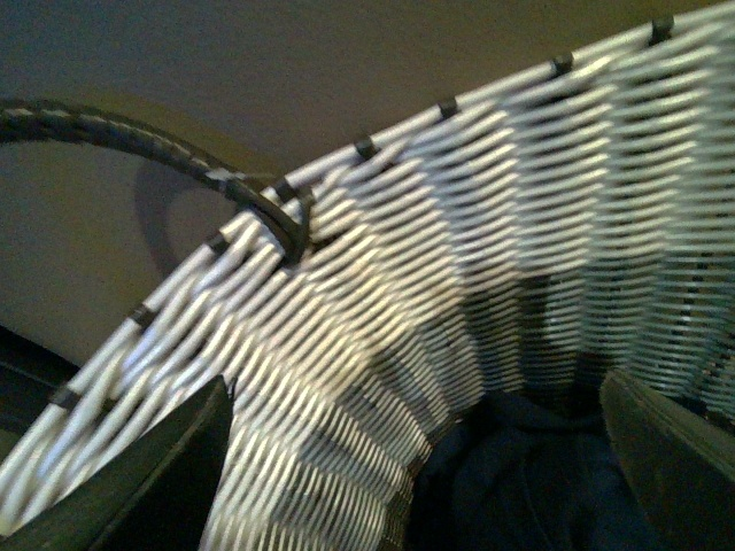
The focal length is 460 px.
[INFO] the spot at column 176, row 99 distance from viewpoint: 16.9 cm
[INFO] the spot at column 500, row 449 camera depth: 31.9 cm
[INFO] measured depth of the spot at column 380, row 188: 18.7 cm
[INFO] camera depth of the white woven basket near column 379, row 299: 22.9 cm
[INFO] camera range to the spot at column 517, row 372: 32.3 cm
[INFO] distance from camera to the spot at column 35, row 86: 16.0 cm
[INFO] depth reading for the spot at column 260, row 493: 21.1 cm
